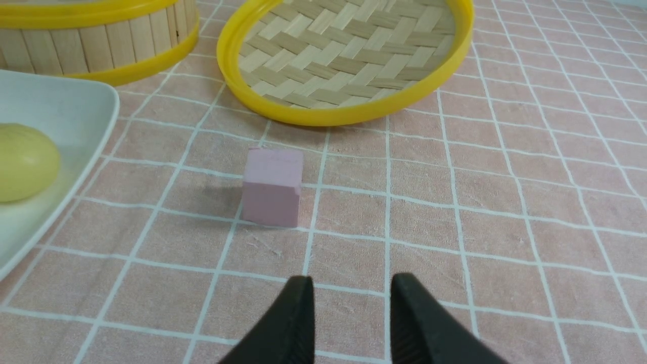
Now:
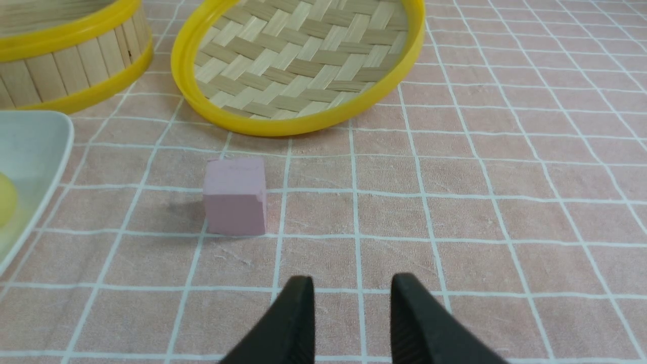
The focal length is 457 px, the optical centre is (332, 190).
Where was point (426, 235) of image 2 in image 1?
[457, 248]
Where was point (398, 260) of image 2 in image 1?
[427, 269]
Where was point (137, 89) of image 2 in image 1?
[180, 70]
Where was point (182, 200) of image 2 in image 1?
[218, 185]
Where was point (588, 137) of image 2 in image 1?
[625, 168]
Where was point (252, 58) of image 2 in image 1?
[296, 53]
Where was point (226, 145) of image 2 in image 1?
[264, 135]
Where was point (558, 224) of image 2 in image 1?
[590, 252]
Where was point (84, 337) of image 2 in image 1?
[114, 308]
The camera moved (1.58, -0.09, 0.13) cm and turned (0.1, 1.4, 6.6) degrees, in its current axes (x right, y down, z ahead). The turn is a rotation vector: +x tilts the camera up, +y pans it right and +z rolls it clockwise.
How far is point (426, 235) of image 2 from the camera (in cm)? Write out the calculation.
Match in image 1: (457, 248)
Lens distortion: small
Without the rotation = (457, 248) rotated by (-0.1, -1.4, -6.6) degrees = (451, 234)
Shift in x = 451 - 426 = 25 px
Pixels from centre = 451 - 332 = 119 px
Depth = (focal length * move right - pixels from centre * move ahead) / shift = (457 * 1.58 - 119 * 0.13) / 25 = (722.06 - 15.47) / 25 = 706.59 / 25 = 28.3 cm
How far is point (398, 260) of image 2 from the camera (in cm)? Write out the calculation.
Match in image 1: (427, 269)
Lens distortion: small
Without the rotation = (427, 269) rotated by (-0.1, -1.4, -6.6) degrees = (424, 259)
Shift in x = 424 - 398 = 26 px
Pixels from centre = 424 - 332 = 92 px
Depth = (focal length * move right - pixels from centre * move ahead) / shift = (457 * 1.58 - 92 * 0.13) / 26 = (722.06 - 11.96) / 26 = 710.1 / 26 = 27.3 cm
